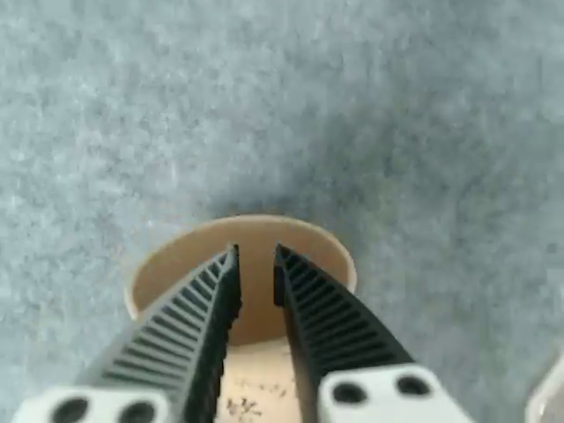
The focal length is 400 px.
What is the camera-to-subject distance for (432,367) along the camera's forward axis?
0.203 meters

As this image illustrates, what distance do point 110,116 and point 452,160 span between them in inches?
5.73

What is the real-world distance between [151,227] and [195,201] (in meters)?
0.023

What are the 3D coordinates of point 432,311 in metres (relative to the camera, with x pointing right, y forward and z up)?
(0.076, 0.193, -0.050)

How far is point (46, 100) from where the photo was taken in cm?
16.5

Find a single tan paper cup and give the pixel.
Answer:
(167, 261)

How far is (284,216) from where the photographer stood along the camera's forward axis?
0.179m

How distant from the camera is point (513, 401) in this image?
20.6 centimetres

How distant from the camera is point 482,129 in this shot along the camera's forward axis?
0.554ft

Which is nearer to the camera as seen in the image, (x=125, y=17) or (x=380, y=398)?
(x=380, y=398)

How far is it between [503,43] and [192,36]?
0.124 meters

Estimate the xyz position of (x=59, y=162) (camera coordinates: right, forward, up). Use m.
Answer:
(-0.091, 0.171, 0.019)

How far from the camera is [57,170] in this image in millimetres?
172

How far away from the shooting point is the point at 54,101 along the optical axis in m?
0.165

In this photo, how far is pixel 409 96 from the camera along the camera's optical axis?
0.542ft

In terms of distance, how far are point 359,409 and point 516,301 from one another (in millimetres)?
159
